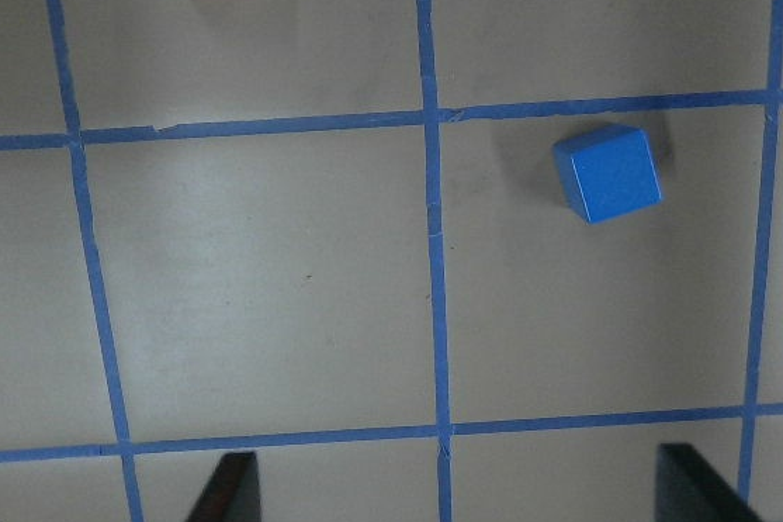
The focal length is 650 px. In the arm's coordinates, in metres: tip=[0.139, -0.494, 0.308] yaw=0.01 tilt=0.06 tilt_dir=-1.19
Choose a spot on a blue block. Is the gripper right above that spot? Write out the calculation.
Blue block: pixel (606, 166)
Where the gripper would land: (415, 239)
Error right in the image ≈ 0.121 m
Error up in the image ≈ 0.053 m
Image right, in the arm's axes = (cos(yaw), sin(yaw)) = (cos(0.01), sin(0.01)) = (1.000, 0.010)
Image up, in the arm's axes = (-sin(yaw), cos(yaw)) = (-0.010, 1.000)
Move = error right × image right + error up × image up = 0.121 × (1.000, 0.010) + 0.053 × (-0.010, 1.000) = (0.120, 0.054) m
Goal = tip + move = (0.139, -0.494) + (0.120, 0.054) = (0.259, -0.440) m
Length of the move = √(0.120² + 0.054²) = 0.132 m
Lined up (within 0.02 m)? 0.132 ≥ 0.02, so no
